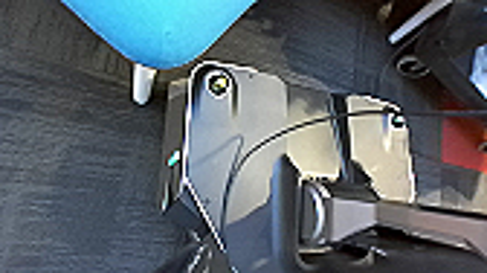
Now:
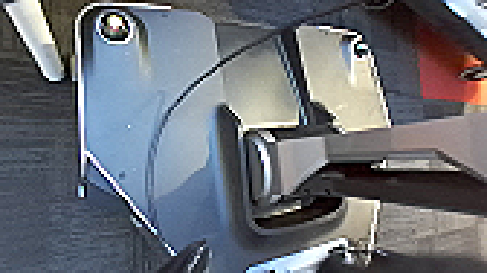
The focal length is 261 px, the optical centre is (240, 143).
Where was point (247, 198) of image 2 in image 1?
[297, 236]
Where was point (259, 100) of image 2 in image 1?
[310, 152]
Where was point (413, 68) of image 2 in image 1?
[435, 133]
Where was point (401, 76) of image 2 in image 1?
[423, 140]
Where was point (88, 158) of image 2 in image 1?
[185, 183]
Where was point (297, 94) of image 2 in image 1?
[340, 151]
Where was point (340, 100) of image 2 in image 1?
[375, 162]
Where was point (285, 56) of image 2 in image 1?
[333, 114]
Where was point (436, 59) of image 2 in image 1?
[457, 128]
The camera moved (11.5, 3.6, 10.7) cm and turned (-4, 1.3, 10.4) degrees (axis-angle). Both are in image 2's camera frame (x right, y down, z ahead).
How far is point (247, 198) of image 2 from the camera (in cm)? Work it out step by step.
Same point in image 1: (297, 236)
Lens distortion: small
Corrected for the turn = (297, 236) rotated by (4, -1.3, -10.4) degrees = (304, 205)
Shift in x = 304 - 247 = 57 px
Pixels from centre = 304 - 240 = 64 px
Depth = (focal length * move right - pixels from centre * move ahead) / shift = (261 * 11.5 - 64 * 10.7) / 57 = (3001.5 - 684.8) / 57 = 2316.7 / 57 = 40.6 cm
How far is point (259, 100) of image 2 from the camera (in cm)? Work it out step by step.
Same point in image 1: (310, 152)
Lens distortion: small
Corrected for the turn = (310, 152) rotated by (4, -1.3, -10.4) degrees = (303, 122)
Shift in x = 303 - 259 = 44 px
Pixels from centre = 303 - 240 = 63 px
Depth = (focal length * move right - pixels from centre * move ahead) / shift = (261 * 11.5 - 63 * 10.7) / 44 = (3001.5 - 674.1) / 44 = 2327.4 / 44 = 52.9 cm
